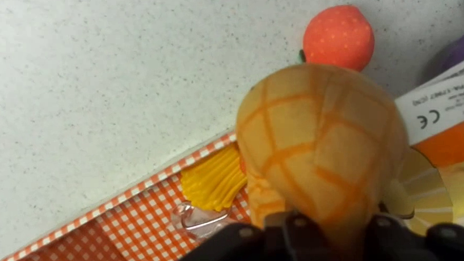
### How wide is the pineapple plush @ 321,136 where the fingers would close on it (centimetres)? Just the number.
6.6

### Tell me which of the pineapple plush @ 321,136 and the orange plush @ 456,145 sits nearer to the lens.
pineapple plush

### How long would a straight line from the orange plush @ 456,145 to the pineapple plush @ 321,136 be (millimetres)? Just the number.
221

